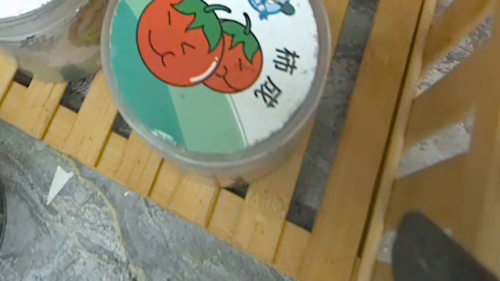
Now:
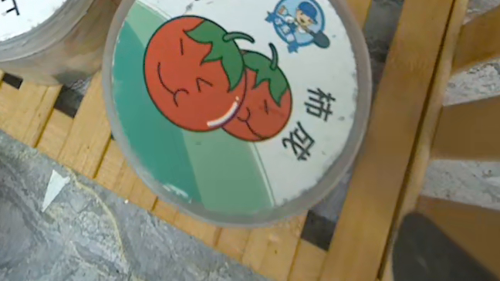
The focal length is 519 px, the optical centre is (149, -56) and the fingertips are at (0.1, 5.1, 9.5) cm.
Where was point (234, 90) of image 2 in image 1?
[213, 52]
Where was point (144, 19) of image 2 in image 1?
out of view
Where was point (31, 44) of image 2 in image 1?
[41, 20]
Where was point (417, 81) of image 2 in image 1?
[390, 75]
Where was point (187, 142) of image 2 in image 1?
[173, 96]
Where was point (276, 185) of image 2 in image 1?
[248, 128]
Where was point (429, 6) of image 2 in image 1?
[400, 10]
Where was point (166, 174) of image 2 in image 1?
[154, 122]
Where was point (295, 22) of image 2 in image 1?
out of view
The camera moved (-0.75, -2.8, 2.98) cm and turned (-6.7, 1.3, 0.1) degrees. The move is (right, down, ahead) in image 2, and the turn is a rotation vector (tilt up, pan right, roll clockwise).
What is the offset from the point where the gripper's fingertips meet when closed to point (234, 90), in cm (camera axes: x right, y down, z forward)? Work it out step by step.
Match in image 1: (213, 52)
Lens distortion: small
With the camera's turn undone = (213, 52) rotated by (6.7, -1.3, -0.1) degrees = (200, -10)
Disparity in y = -10 - 90 = -100 px
Pixels from centre = -10 - (-56) = 46 px
Depth = (focal length * move down - pixels from centre * move ahead) / disparity = (519 * (-2.8) - 46 * 2.98) / (-100) = (-1453.2 - 137.08) / (-100) = -1590.28 / (-100) = 15.9 cm
Right of the camera: about 2.6 cm
Down from the camera: about 4.2 cm
Offset = (right, down, depth) - fingertips = (2.6, 4.2, 15.9) - (0.1, 5.1, 9.5) = (2.5, -0.9, 6.4) cm
Between the fingers? no
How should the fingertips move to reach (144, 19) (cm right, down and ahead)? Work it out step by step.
Match in image 1: out of view, so can't triangulate
Depth: about 17.3 cm
Right of the camera: about -0.2 cm
Down from the camera: about 2.3 cm
Offset = (right, down, depth) - fingertips = (-0.2, 2.3, 17.3) - (0.1, 5.1, 9.5) = (-0.3, -2.8, 7.8) cm
Between the fingers? no
